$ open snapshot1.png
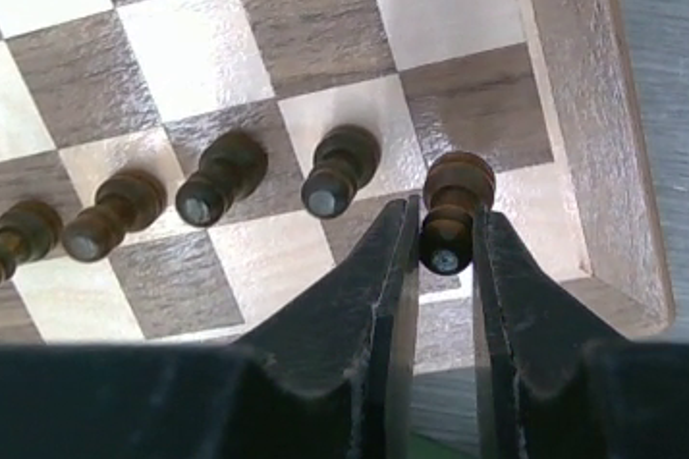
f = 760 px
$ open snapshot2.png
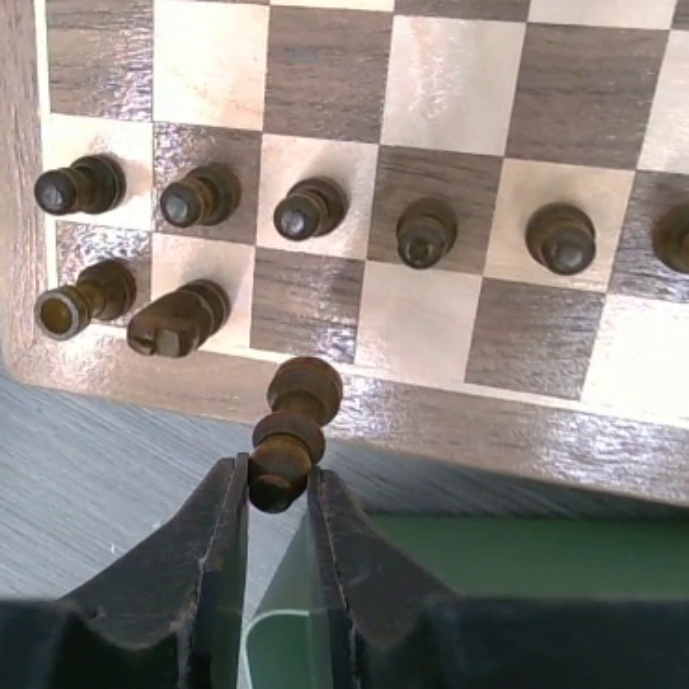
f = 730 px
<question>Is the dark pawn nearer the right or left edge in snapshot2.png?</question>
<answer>left</answer>
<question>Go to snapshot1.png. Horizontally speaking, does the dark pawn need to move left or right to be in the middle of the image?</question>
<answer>right</answer>
